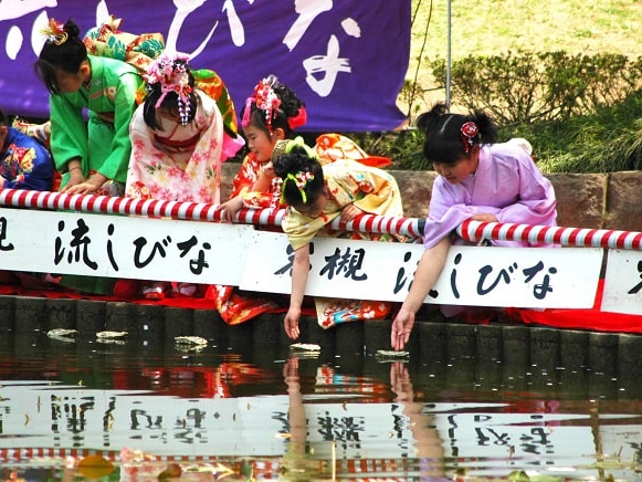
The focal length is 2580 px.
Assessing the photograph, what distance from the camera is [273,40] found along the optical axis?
19.7 metres

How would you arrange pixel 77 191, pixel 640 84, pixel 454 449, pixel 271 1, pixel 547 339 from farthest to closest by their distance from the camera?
pixel 640 84 → pixel 271 1 → pixel 77 191 → pixel 547 339 → pixel 454 449

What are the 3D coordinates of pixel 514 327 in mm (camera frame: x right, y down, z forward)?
(1031, 463, 13776)

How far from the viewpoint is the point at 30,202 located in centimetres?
1622

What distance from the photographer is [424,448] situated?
9.34 metres

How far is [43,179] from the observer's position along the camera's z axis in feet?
55.4

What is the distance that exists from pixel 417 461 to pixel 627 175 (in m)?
9.20

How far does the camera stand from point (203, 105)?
626 inches

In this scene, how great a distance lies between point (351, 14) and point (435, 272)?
573 cm

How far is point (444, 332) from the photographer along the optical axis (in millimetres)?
14164

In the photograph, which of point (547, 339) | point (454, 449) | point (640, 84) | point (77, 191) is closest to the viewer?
point (454, 449)

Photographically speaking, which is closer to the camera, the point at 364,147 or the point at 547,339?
the point at 547,339

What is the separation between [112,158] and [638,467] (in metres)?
8.22

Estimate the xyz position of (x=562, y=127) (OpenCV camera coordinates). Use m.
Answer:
(2.04, -0.95, 21.77)

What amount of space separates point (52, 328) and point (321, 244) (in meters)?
2.09

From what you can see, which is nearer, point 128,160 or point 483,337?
point 483,337

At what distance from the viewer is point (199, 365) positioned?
1347cm

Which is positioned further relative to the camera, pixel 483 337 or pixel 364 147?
pixel 364 147

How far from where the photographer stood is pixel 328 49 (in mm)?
19396

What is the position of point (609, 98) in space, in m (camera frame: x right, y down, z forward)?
(2.57, -1.27, 23.05)

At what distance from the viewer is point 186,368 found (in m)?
13.2

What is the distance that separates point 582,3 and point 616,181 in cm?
1862

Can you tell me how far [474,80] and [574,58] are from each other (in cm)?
151
